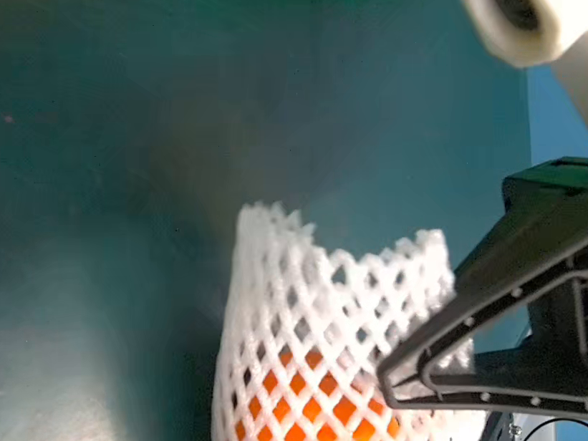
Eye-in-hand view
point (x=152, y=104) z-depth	17 cm
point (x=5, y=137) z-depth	14 cm
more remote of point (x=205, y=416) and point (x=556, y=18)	point (x=205, y=416)
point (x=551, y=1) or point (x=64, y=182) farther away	point (x=64, y=182)
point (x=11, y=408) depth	13 cm
